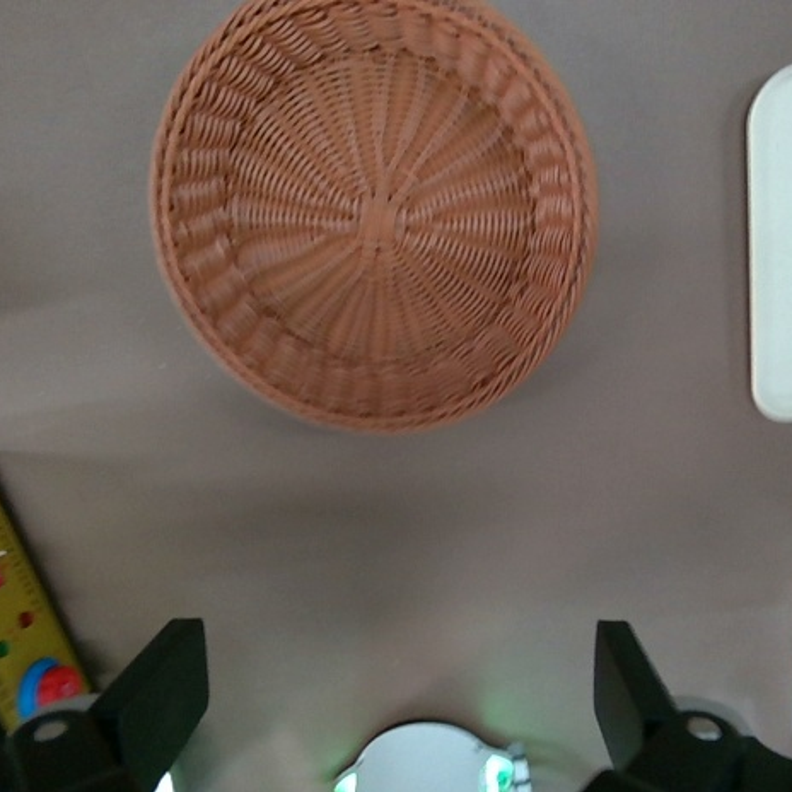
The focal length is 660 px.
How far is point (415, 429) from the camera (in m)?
0.493
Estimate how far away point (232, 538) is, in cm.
59.1
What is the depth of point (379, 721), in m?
0.683
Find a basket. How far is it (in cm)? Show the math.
Position in the image: (376, 195)
Edge pixels: (152, 215), (594, 215)
Size in pixels = 594 - 152 = 442 px
Actual size ≈ 28.7 cm
Distance = focal length · actual size / size in pixels = 660 · 28.7 / 442 = 42.9 cm
